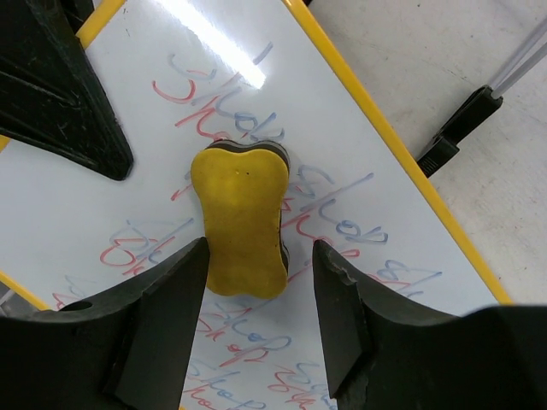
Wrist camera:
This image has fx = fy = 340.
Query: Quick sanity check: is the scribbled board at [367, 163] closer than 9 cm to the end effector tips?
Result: Yes.
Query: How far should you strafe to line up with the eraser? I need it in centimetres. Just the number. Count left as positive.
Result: 0.6
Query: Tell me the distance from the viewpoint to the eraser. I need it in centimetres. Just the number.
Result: 14.1
